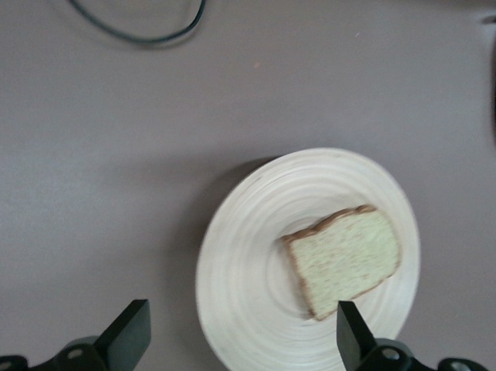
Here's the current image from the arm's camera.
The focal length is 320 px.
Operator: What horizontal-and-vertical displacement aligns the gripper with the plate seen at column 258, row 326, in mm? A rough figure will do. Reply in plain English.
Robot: Correction is 3mm to the right and 111mm down.
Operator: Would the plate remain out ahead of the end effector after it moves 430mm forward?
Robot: No.
